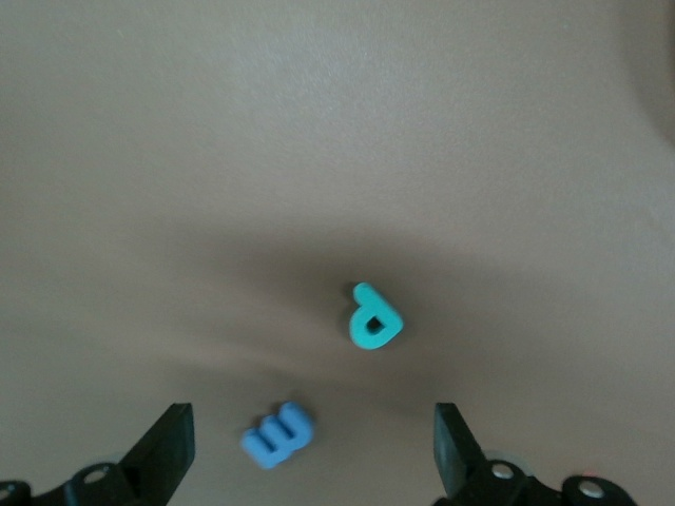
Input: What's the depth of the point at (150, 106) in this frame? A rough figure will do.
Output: About 20 cm.
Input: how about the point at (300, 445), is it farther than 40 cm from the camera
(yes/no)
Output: No.
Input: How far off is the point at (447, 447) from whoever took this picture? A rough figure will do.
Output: About 13 cm.
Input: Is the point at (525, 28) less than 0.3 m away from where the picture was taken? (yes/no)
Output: Yes.
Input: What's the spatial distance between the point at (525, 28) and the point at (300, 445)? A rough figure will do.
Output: About 24 cm.
